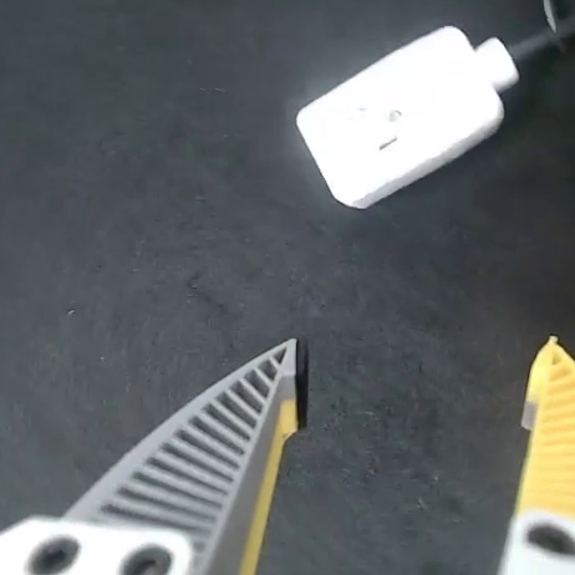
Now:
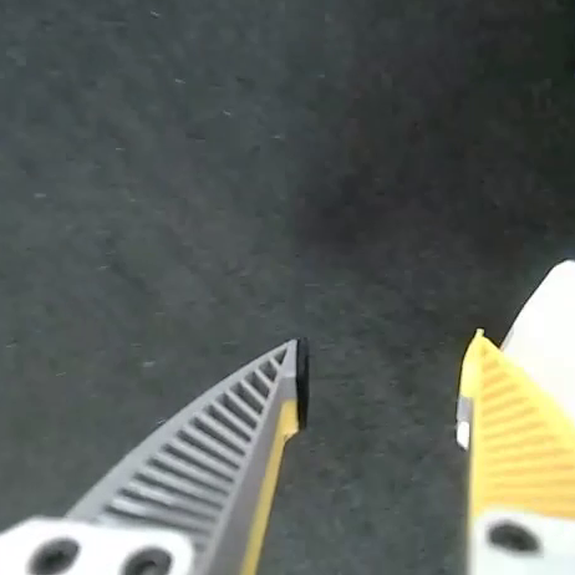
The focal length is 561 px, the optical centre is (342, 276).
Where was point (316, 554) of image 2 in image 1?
[424, 541]
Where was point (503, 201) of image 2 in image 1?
[534, 184]
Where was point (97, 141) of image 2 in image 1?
[200, 207]
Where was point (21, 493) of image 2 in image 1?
hidden
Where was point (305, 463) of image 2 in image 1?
[401, 454]
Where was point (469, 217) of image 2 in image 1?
[507, 204]
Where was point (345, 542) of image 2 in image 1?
[448, 525]
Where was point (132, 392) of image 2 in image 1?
hidden
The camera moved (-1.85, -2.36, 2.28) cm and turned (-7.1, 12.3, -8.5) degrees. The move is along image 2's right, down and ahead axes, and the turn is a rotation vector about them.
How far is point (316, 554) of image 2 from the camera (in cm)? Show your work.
Match in image 1: (424, 541)
Lens distortion: small
Without the rotation = (424, 541) rotated by (7.1, -12.3, 8.5) degrees = (269, 460)
Disparity in y = 460 - 554 = -94 px
Pixels from centre = 460 - 276 = 184 px
Depth = (focal length * move down - pixels from centre * move ahead) / disparity = (561 * (-2.36) - 184 * 2.28) / (-94) = (-1323.96 - 419.52) / (-94) = -1743.48 / (-94) = 18.5 cm
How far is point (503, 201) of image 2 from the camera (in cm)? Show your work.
Match in image 1: (534, 184)
Lens distortion: small
Without the rotation = (534, 184) rotated by (7.1, -12.3, 8.5) degrees = (426, 138)
Disparity in x = 426 - 503 = -77 px
Pixels from centre = 426 - 342 = 84 px
Depth = (focal length * move right - pixels from centre * move ahead) / disparity = (561 * (-1.85) - 84 * 2.28) / (-77) = (-1037.85 - 191.52) / (-77) = -1229.37 / (-77) = 16.0 cm
